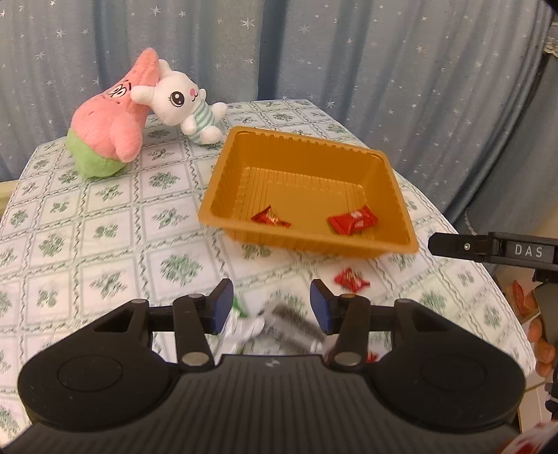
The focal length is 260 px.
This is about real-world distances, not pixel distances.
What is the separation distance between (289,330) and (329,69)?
0.756m

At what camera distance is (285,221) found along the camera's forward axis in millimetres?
359

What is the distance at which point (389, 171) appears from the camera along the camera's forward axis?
1.294ft

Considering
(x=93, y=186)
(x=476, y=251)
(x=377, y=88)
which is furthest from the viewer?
(x=377, y=88)

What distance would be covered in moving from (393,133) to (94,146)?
0.930 m

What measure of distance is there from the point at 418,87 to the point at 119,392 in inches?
38.66

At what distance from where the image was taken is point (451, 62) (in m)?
0.697

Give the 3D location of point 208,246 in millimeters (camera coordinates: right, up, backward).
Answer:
(-85, -33, -337)

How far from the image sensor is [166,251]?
321 millimetres

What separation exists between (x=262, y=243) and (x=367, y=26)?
753 millimetres

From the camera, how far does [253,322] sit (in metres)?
0.254

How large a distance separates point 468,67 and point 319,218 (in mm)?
1027

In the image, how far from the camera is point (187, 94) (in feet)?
1.343

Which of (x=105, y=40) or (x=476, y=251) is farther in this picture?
(x=105, y=40)

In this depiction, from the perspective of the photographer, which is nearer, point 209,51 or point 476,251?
point 476,251

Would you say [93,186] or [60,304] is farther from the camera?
[93,186]

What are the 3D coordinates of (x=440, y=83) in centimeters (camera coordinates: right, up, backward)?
(68.3, 55.9, -77.9)

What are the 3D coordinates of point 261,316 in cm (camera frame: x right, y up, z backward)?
(-1.2, -10.0, -26.2)

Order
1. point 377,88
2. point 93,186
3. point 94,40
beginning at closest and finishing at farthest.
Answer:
point 93,186
point 94,40
point 377,88

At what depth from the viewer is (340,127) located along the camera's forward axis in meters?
0.604

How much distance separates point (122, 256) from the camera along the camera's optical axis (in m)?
0.306

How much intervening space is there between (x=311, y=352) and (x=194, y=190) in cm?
29.4

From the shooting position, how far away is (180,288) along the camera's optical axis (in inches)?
11.49
